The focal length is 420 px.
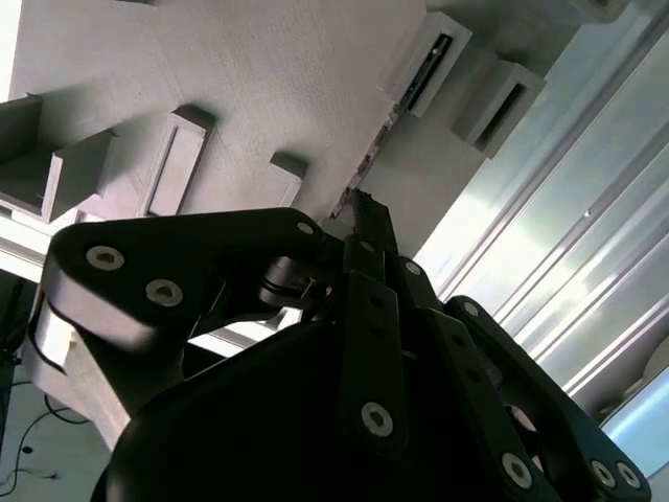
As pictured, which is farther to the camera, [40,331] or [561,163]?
[561,163]

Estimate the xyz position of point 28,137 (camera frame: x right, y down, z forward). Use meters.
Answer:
(-0.139, -0.050, 0.187)

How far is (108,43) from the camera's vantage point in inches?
6.82

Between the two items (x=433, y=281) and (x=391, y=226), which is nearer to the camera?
(x=391, y=226)

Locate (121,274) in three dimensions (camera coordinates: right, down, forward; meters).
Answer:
(-0.039, 0.005, 0.075)

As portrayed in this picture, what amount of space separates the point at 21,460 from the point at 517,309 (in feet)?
6.273

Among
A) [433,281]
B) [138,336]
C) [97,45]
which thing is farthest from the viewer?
[433,281]

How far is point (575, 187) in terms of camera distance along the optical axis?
0.691 ft

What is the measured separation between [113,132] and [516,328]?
0.812ft

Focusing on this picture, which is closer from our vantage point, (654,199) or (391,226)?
(391,226)

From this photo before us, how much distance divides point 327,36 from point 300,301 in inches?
4.66

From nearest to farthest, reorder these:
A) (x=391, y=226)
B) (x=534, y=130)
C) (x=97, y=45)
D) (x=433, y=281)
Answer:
(x=391, y=226), (x=97, y=45), (x=534, y=130), (x=433, y=281)

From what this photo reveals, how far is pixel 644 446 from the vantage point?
248 millimetres

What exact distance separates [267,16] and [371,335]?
0.145 meters

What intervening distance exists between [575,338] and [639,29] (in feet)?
0.562

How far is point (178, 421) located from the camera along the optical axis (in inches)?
2.35

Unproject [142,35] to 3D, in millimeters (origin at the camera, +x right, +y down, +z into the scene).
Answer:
(-80, -89, 171)

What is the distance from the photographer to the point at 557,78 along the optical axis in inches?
7.31

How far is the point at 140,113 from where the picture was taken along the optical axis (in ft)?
0.616

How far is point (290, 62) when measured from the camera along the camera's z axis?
0.177 meters

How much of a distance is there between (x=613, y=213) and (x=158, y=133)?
23.4 centimetres

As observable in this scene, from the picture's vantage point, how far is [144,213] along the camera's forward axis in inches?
7.97

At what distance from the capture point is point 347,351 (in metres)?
0.077
